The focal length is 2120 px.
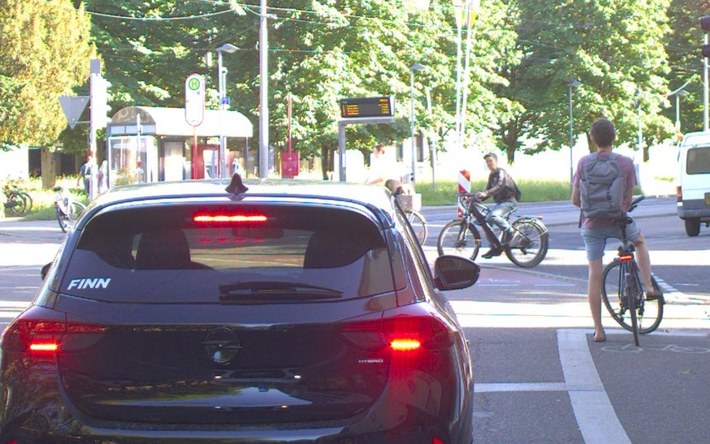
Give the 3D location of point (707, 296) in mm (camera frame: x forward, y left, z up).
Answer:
(23783, -3965, -828)

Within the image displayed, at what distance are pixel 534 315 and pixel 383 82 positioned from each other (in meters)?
57.4

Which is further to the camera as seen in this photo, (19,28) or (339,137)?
(339,137)

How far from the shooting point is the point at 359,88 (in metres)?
77.3

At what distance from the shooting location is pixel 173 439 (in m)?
6.92

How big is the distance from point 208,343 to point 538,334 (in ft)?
39.1

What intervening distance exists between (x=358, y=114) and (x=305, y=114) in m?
2.11

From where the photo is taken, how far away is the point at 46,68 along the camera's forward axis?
63.3 m

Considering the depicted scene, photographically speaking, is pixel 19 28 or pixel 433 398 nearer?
pixel 433 398

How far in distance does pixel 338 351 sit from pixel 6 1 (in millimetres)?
58455

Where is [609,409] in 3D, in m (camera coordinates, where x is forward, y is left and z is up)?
(13.10, -1.57, -1.15)

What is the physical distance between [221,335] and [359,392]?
0.49 m

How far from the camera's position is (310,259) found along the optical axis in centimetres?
727

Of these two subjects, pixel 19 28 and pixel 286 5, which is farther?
pixel 286 5

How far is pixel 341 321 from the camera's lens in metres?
7.03

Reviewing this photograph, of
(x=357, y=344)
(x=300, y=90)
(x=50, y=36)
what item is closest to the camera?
(x=357, y=344)

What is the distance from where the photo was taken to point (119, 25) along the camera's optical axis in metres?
75.5

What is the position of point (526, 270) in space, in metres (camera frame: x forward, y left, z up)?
(28.91, -2.33, -0.66)

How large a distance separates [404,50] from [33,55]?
18058mm

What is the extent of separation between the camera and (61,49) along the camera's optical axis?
63111 millimetres

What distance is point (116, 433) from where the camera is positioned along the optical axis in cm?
699

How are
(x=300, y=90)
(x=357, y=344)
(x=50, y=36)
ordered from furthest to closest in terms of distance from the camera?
(x=300, y=90) → (x=50, y=36) → (x=357, y=344)

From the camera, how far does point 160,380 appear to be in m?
7.01
